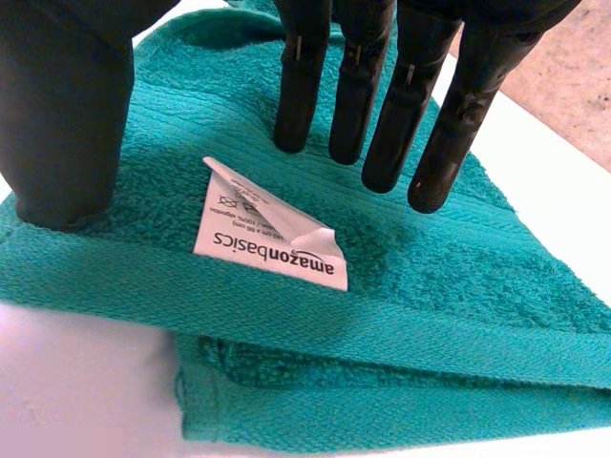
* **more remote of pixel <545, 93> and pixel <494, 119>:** Pixel <545, 93>.
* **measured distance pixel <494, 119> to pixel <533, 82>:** 28.5 centimetres.
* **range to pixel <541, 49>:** 61.7 centimetres.
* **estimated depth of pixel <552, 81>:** 61.9 centimetres.
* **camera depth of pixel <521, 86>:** 64.8 centimetres.
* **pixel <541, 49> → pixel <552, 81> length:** 5.6 centimetres.
